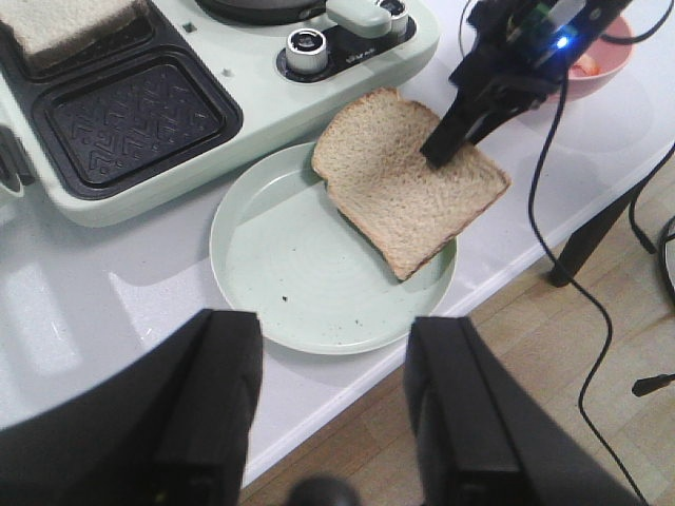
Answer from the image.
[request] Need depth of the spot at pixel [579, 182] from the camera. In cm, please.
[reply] ~44.6cm
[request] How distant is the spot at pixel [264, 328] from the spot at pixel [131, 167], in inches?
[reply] ~5.8in
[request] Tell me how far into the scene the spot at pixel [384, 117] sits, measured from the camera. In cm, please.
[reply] ~41.1cm
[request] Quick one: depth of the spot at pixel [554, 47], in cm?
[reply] ~29.3cm
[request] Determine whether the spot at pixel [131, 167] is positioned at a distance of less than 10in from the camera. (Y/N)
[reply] N
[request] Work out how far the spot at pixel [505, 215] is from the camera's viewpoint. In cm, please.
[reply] ~42.5cm
